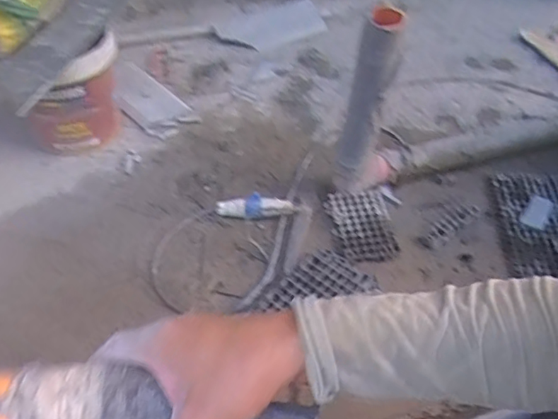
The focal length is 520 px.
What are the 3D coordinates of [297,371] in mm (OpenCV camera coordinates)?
(11, 98, 313)

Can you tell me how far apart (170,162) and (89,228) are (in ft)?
1.053

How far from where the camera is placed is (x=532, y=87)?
193.9cm

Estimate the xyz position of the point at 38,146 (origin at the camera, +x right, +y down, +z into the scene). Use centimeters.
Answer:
(-72.7, -19.1, 155.6)

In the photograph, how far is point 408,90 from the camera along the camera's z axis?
1.824m

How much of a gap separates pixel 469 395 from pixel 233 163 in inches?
50.00

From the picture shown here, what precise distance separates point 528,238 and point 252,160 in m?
0.809

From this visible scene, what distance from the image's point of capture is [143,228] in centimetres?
136.2

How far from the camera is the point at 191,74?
185.7 centimetres

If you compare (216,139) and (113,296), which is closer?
(113,296)

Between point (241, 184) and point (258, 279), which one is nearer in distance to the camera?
point (258, 279)

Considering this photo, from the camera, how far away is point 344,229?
136.3 cm

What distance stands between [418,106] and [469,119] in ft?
0.604

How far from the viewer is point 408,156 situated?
4.802 ft

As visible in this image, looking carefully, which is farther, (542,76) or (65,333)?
(542,76)

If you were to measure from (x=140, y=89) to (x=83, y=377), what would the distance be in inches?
61.52

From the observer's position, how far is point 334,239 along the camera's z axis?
53.05 inches

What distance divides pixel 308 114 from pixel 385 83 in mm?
614

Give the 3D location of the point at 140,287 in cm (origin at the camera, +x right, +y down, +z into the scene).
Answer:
(-32.6, 18.4, 121.0)

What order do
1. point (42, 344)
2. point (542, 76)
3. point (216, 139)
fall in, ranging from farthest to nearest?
point (542, 76) → point (216, 139) → point (42, 344)

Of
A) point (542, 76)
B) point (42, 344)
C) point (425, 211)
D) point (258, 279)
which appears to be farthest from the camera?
point (542, 76)

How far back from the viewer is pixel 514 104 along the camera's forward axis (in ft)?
6.060

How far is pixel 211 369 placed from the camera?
308mm
